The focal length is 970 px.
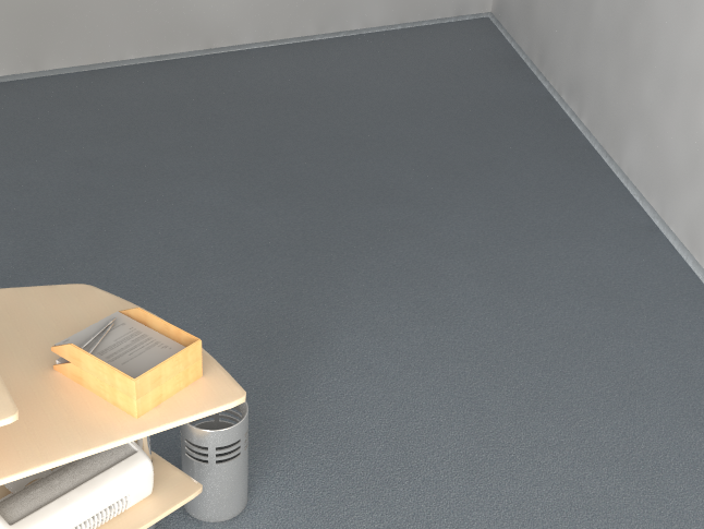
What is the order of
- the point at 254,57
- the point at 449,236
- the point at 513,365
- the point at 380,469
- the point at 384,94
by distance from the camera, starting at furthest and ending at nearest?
the point at 254,57
the point at 384,94
the point at 449,236
the point at 513,365
the point at 380,469

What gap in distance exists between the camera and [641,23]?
529cm

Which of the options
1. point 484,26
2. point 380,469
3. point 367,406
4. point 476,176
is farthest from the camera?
point 484,26

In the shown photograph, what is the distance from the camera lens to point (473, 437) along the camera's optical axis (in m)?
3.47

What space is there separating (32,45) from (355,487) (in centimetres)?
435

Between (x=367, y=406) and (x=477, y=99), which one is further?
(x=477, y=99)

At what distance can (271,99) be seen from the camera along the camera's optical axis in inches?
248

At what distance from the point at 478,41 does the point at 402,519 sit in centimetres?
533

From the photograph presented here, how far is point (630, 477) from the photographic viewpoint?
3339 mm

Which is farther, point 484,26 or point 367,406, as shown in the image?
point 484,26

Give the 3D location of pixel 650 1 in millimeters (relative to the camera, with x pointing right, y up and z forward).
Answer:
(1594, 1405, 5175)

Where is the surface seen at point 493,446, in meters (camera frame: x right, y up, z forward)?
(0.50, -0.64, 3.43)

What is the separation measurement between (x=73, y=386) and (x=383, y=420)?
1399 millimetres

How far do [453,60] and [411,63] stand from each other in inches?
13.8

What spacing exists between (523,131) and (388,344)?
2587 millimetres

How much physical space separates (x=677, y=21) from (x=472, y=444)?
2.63 meters

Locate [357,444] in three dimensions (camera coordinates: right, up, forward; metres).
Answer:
(0.02, -0.63, 3.40)

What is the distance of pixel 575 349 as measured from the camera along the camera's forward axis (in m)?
3.99

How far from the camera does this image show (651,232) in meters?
4.96

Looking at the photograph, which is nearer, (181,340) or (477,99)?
(181,340)

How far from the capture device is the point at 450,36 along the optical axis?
7770 millimetres

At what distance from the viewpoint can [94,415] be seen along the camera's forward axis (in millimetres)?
2323

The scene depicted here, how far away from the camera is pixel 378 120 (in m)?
6.09
